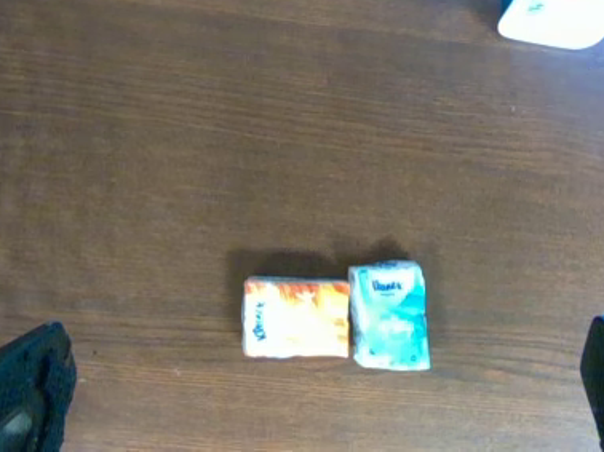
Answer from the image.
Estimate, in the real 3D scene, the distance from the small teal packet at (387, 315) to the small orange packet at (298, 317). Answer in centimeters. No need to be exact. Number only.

6

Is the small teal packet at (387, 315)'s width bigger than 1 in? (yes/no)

yes

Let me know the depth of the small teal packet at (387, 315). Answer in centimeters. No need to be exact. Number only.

36

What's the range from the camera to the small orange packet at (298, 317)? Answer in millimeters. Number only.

361

